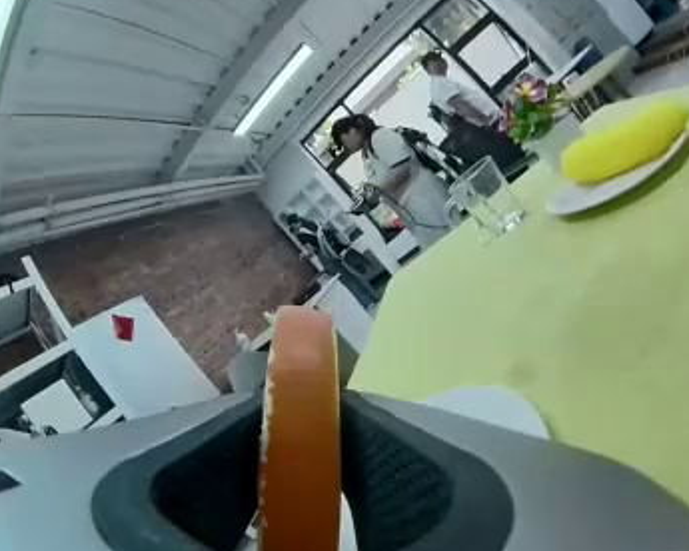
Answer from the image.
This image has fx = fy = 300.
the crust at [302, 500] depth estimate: 0.08m
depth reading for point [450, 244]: 0.62m
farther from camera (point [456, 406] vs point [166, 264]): point [166, 264]
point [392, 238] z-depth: 4.73m
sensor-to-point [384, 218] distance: 4.69m
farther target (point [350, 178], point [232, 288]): point [350, 178]
